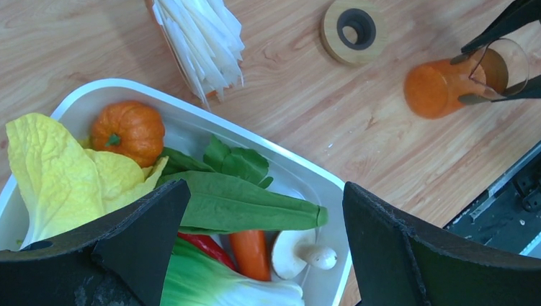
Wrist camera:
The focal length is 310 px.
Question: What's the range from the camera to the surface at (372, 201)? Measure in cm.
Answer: approximately 11.7 centimeters

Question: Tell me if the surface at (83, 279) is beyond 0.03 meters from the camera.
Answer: yep

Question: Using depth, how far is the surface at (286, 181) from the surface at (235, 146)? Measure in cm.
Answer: approximately 8.5 centimeters

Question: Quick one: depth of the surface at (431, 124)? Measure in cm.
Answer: approximately 49.8 centimeters

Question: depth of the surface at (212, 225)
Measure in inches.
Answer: approximately 12.9 inches

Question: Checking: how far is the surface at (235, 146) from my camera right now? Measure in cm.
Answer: approximately 39.1 centimeters

